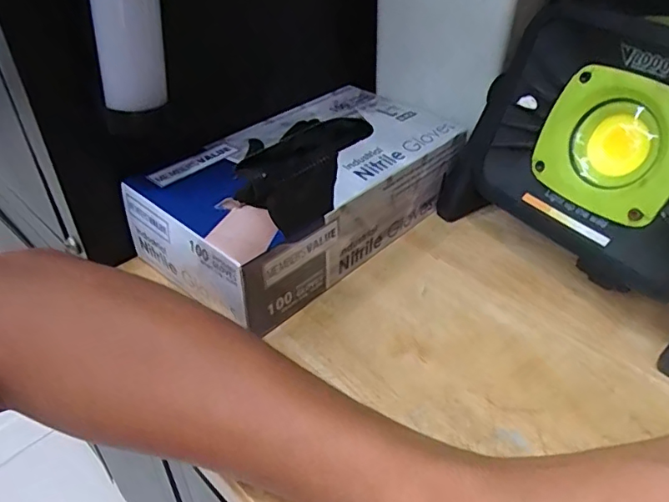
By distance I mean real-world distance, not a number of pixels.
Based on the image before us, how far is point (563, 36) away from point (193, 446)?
0.989 feet

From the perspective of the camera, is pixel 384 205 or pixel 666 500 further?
pixel 384 205

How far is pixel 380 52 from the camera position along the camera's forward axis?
42.1 centimetres

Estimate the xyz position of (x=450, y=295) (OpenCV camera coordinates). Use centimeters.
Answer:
(7.6, 2.9, 34.6)

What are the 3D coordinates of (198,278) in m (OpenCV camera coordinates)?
(-0.082, 0.016, 0.317)

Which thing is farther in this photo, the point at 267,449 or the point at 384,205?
the point at 384,205

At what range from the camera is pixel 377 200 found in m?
0.345

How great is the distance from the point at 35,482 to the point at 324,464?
1.180 meters

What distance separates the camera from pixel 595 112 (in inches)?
12.60

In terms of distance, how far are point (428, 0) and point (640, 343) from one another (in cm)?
26.5

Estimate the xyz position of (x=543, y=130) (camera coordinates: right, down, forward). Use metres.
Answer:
(0.133, -0.077, 0.335)

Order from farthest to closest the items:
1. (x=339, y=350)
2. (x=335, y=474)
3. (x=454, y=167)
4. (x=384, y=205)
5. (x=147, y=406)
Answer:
(x=454, y=167)
(x=384, y=205)
(x=339, y=350)
(x=147, y=406)
(x=335, y=474)

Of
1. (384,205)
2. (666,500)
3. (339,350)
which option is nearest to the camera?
(666,500)

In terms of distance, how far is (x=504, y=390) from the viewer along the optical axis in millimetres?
286

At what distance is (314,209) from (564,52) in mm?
177

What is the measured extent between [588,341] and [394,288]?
0.120 metres

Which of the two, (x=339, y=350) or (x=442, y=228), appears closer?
(x=339, y=350)

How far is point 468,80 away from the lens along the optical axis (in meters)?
0.388

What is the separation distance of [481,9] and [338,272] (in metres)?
0.201

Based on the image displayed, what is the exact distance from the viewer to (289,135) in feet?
1.257

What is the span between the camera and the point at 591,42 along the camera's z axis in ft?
1.005

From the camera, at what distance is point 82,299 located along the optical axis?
244 millimetres

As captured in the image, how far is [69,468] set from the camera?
1107mm
